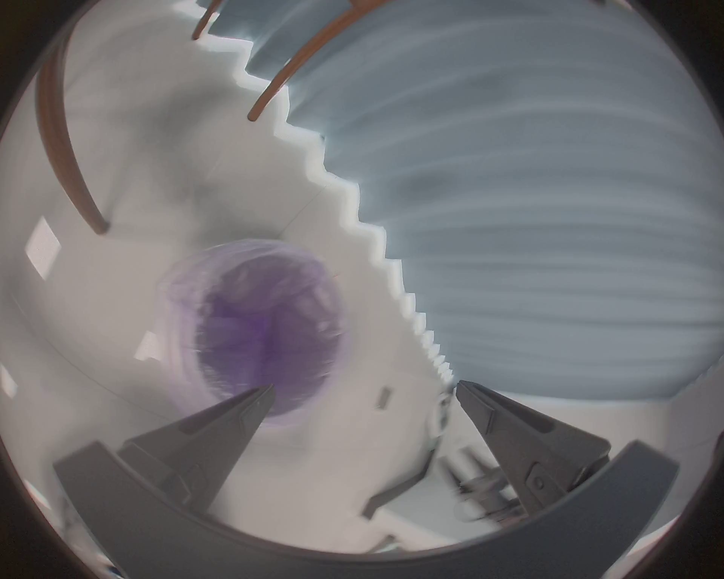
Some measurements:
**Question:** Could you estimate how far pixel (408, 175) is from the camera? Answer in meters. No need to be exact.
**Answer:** Looks like 0.52 meters.

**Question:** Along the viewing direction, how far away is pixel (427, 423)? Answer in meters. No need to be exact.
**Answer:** Roughly 1.43 meters from the viewpoint.

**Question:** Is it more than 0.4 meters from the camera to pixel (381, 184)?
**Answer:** Yes

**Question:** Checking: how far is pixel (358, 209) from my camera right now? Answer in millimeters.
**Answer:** It's roughly 661 millimeters from the lens.

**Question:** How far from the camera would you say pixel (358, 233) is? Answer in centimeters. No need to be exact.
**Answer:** Approximately 71 centimeters.

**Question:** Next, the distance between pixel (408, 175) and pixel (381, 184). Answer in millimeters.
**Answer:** Somewhere around 97 millimeters.

